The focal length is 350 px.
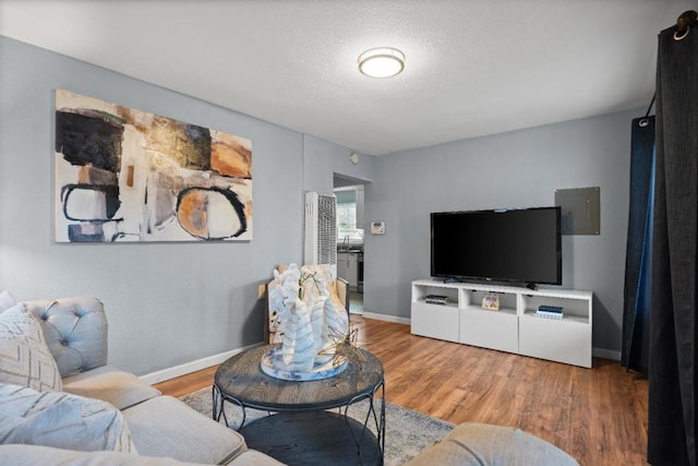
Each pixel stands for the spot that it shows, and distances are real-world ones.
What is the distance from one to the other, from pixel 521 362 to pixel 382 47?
9.99ft

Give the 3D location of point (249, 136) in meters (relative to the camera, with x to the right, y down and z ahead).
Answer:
(-1.00, -0.97, 3.52)

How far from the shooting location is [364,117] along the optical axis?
3.60m

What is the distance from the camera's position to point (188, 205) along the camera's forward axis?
3008 mm

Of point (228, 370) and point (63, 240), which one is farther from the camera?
point (63, 240)

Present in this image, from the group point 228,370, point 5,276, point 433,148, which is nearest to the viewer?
point 228,370

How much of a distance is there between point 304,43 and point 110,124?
5.06 ft

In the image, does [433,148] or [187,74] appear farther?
[433,148]

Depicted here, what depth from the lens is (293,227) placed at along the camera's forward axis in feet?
13.1

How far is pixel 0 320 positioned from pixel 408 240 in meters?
4.14

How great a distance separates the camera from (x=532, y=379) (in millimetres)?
2961

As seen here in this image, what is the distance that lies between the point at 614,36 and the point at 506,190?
208cm

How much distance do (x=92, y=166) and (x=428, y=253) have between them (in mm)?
3707

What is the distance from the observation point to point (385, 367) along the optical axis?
3238 millimetres

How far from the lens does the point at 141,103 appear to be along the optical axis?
2.72 m

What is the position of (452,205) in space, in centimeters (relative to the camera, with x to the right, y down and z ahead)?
(132, -35, 449)

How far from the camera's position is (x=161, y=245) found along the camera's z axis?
2873 mm

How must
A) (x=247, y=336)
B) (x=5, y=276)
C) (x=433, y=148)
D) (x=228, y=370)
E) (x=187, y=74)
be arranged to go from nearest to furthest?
(x=228, y=370) < (x=5, y=276) < (x=187, y=74) < (x=247, y=336) < (x=433, y=148)

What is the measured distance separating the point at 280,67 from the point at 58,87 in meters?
1.48

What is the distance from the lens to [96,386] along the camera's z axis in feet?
5.30

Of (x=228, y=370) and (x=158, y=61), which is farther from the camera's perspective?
(x=158, y=61)

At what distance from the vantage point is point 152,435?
1269 millimetres

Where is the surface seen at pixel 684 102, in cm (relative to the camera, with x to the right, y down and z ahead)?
(143, -56, 149)
